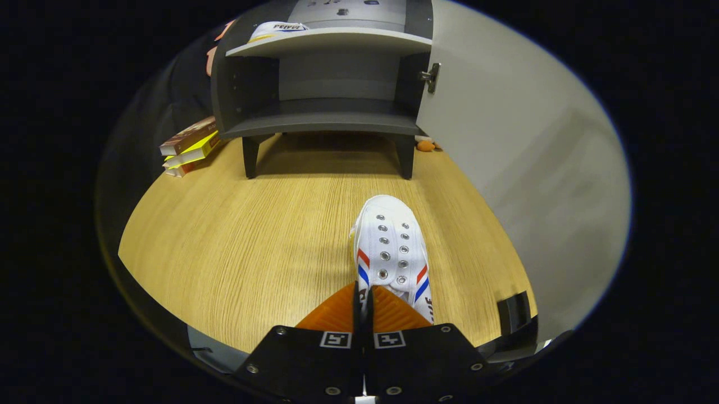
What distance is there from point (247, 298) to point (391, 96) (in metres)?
0.605

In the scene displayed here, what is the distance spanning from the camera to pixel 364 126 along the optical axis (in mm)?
252

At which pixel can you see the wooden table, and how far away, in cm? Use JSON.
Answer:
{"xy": [236, 247], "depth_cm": 20.9}

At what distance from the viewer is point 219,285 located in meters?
0.164

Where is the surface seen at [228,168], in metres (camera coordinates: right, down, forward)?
(-0.307, -0.106, 0.328)

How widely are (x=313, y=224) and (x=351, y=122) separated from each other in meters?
0.183

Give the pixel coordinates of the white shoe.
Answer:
(391, 252)

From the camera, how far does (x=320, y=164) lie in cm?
35.5

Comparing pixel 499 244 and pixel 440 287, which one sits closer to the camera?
pixel 440 287

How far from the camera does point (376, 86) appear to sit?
15.87 inches

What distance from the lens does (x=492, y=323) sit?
0.504 ft

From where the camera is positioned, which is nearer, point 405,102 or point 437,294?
point 437,294

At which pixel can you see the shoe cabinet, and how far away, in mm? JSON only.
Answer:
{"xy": [326, 120], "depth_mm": 247}

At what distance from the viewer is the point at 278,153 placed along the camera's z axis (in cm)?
37.7

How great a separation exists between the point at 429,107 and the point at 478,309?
334mm

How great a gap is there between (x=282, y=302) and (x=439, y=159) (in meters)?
0.480

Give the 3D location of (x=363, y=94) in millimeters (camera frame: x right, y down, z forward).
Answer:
(-2, -370, 422)

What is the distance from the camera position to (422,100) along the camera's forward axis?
0.784ft

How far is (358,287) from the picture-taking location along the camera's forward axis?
13.2 cm

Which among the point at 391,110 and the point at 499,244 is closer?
the point at 499,244
